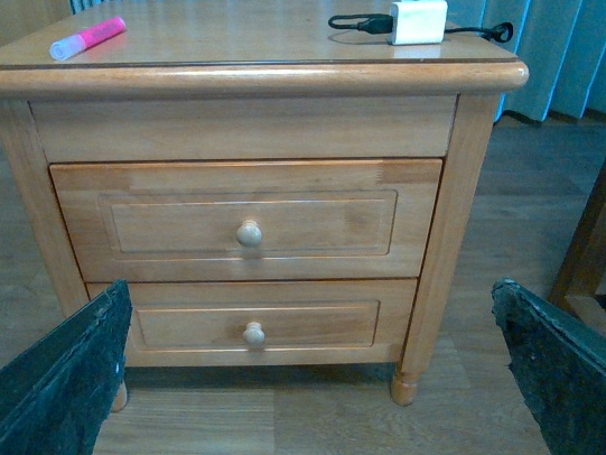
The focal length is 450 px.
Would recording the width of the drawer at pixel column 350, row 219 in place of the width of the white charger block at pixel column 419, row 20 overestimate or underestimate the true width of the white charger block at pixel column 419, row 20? overestimate
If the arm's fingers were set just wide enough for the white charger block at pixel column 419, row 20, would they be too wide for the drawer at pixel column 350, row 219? no
